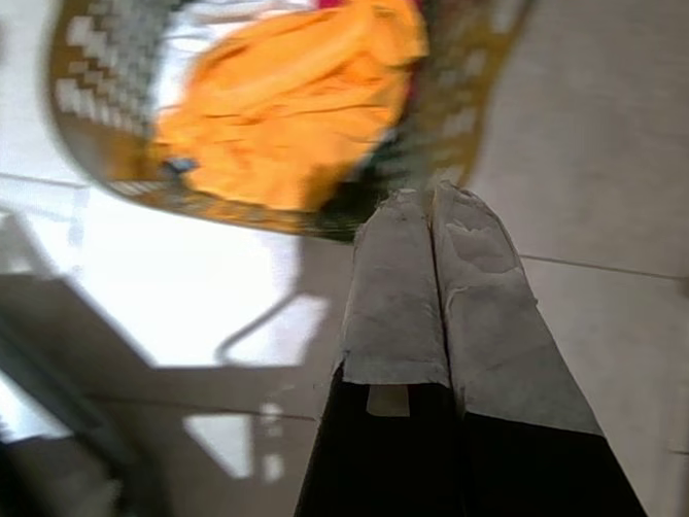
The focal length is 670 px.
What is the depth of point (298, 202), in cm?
57.7
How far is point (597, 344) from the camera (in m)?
0.752
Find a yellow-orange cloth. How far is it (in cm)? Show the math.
Position in the image: (295, 94)
Edge pixels: (253, 25), (381, 139)
Span in the image = sqrt((381 - 253)^2 + (139 - 25)^2) = 171 px
Real span: about 14.4 cm
Distance from the camera = focal length * real span / span in the image = 670 * 14.4 / 171 = 56.4 cm
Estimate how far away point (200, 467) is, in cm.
67.1
